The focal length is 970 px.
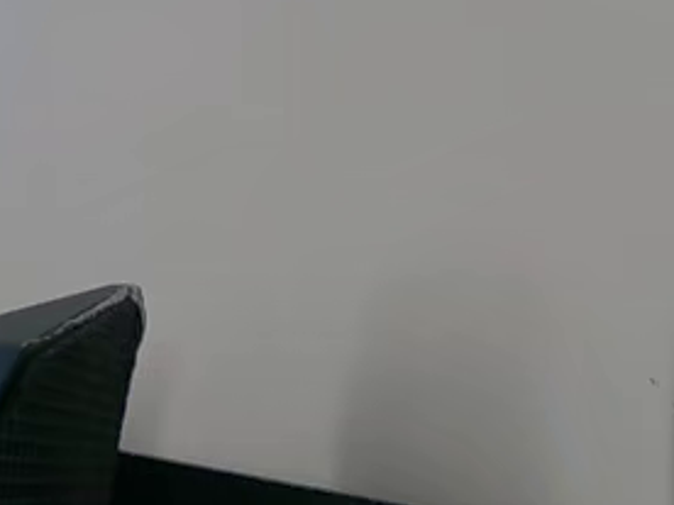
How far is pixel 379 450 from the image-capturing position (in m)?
0.13

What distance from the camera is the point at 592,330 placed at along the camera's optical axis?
0.14 metres

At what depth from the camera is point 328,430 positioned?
134mm

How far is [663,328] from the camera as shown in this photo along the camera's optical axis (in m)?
0.14

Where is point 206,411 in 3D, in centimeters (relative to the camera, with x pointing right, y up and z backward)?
(-1.8, -2.3, -13.8)

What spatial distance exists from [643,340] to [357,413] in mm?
42

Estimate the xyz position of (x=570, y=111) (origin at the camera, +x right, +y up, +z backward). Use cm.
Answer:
(3.9, 2.4, -15.9)

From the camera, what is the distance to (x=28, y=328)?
0.274 ft

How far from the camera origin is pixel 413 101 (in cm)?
16.8

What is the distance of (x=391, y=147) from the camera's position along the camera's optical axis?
162 millimetres

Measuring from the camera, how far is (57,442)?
0.263ft

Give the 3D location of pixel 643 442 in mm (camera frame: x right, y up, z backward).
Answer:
(41, -25, -126)

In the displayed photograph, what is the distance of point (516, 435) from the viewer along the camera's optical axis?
129 mm
